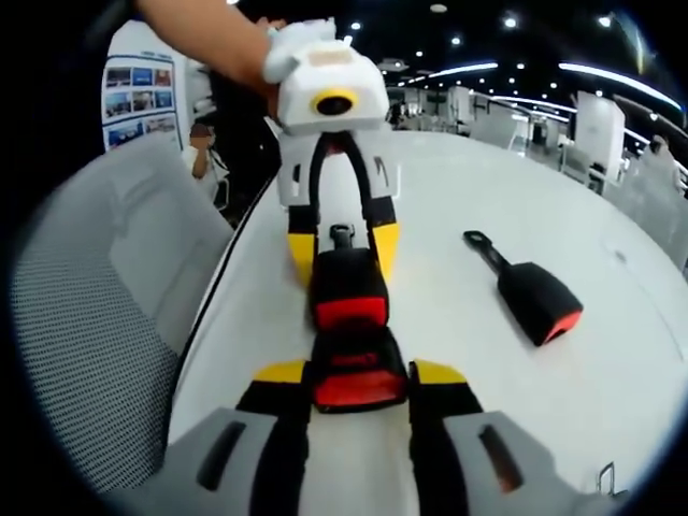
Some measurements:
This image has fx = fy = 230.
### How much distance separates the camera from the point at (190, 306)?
Somewhere near 0.183 meters.

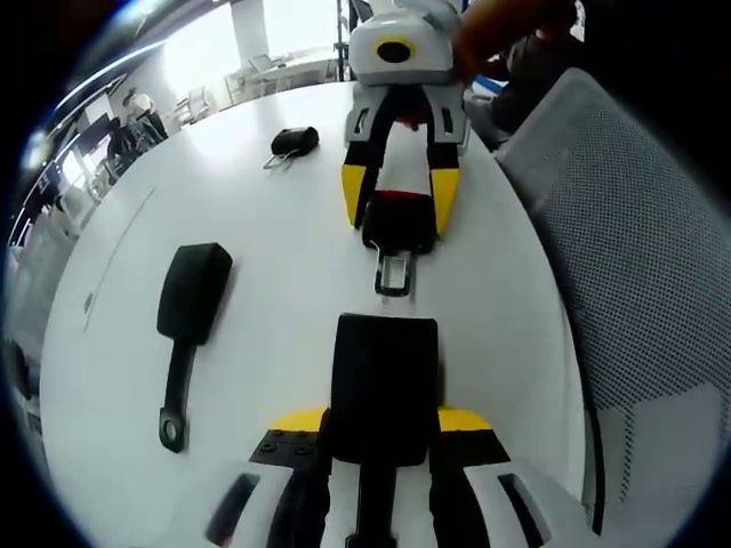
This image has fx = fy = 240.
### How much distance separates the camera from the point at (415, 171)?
Somewhere near 0.220 meters.

